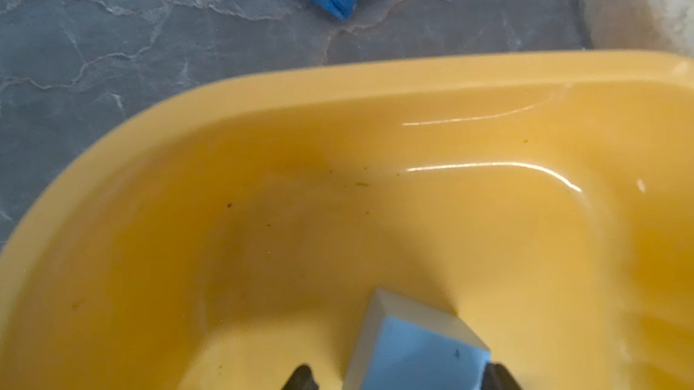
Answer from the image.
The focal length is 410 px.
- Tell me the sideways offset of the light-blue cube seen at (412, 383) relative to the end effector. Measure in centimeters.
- 0.3 cm right.
